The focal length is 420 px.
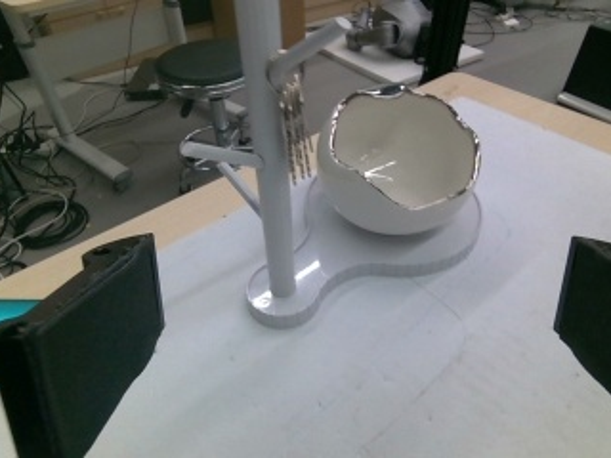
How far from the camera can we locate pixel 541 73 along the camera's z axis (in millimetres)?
2119

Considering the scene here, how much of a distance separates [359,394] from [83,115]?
2.043 meters

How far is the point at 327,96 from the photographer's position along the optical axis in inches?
78.01

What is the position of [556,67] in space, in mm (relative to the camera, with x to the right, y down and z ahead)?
(1346, -865, 2166)

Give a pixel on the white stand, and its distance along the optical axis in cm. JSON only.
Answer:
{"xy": [266, 163], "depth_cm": 23.7}

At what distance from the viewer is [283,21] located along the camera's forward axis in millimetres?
2067

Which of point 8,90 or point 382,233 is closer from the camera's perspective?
point 382,233

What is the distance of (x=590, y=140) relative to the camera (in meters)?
0.528

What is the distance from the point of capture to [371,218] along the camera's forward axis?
323 mm

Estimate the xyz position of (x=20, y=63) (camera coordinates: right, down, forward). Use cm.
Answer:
(-149.7, -86.8, 220.3)

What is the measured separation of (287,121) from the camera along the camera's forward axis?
0.685 feet

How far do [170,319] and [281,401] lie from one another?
0.361ft

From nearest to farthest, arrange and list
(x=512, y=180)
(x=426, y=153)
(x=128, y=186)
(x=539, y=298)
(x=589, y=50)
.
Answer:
(x=539, y=298)
(x=426, y=153)
(x=512, y=180)
(x=128, y=186)
(x=589, y=50)

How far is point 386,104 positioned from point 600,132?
37.9 centimetres

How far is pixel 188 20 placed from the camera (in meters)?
2.261

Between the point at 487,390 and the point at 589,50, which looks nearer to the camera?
the point at 487,390

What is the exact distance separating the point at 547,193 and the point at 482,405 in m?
0.256

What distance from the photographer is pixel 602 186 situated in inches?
16.81
